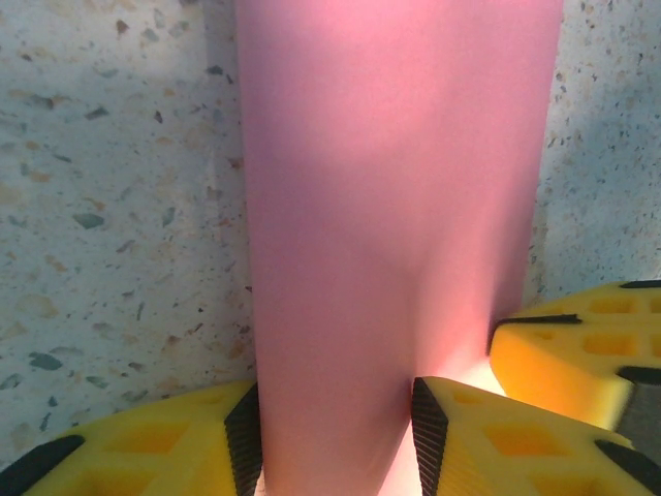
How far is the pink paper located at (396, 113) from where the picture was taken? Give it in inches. 3.1
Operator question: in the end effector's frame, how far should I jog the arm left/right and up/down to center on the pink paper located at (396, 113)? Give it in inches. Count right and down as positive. (+0.4, -2.4)
